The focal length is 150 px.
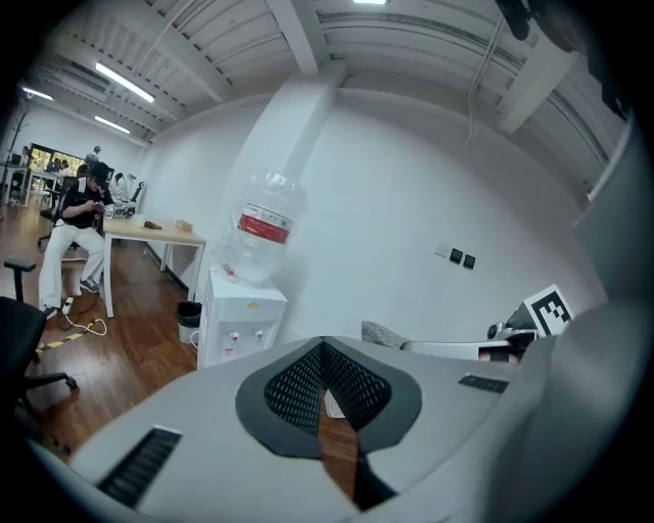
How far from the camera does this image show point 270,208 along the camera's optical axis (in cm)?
51.0

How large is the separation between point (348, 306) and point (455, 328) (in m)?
0.83

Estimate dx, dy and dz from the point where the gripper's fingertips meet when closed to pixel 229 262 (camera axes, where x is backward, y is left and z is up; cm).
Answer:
(-40.8, 36.6, 4.5)

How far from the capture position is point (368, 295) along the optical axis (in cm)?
104.5

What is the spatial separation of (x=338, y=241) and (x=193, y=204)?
1832 mm

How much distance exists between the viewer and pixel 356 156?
3.525ft

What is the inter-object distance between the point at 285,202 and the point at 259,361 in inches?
21.57

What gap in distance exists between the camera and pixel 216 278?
0.53 meters

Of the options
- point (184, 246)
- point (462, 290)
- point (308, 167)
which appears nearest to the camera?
point (462, 290)

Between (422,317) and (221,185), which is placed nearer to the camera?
(422,317)

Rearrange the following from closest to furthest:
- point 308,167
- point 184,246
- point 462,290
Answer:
1. point 462,290
2. point 308,167
3. point 184,246

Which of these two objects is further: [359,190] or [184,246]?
[184,246]

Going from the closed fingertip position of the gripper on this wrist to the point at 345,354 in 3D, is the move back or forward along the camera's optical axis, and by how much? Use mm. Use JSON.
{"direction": "back", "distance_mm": 31}

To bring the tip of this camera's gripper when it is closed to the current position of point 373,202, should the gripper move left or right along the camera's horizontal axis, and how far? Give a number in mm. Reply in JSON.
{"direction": "right", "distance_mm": 334}

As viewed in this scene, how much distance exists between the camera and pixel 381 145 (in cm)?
103.0

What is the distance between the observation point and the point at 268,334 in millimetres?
627

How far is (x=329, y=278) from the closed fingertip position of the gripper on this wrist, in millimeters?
998

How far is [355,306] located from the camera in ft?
3.49

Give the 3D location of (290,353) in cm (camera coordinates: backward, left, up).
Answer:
(-8.1, 2.1, -5.5)

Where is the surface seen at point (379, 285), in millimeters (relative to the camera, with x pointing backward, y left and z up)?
(-1031, -373, -180)

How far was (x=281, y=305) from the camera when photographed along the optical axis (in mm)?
621

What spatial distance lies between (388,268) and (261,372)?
1.07m

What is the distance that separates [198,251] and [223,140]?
4.650 ft

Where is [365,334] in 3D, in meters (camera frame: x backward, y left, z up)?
(-0.166, -0.046, -0.087)

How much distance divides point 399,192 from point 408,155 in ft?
1.13

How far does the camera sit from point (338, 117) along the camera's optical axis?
1.10 meters

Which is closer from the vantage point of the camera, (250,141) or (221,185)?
(250,141)
